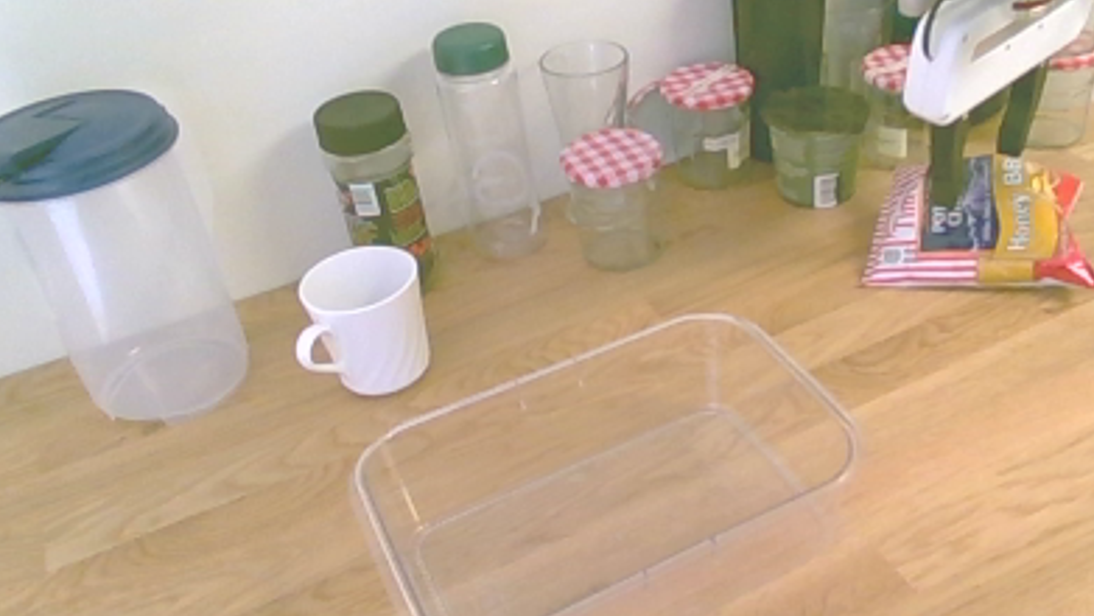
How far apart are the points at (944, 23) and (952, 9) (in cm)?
1.1
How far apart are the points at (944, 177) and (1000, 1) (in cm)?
14.3
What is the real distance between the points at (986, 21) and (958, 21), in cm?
2.5
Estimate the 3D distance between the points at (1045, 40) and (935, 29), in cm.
13.6
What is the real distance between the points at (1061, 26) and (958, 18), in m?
0.142
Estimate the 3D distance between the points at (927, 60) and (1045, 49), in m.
0.135
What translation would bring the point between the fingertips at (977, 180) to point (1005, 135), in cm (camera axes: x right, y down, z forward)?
2.5, -3.7, 1.0
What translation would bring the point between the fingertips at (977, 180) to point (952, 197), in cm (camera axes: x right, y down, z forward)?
-2.9, 1.7, -3.7
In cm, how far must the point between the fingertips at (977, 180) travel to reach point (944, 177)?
5.8
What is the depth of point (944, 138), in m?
0.810
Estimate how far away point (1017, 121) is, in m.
0.878
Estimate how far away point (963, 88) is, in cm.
75.6
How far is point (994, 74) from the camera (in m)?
0.780
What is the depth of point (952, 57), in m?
0.728
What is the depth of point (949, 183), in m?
0.837
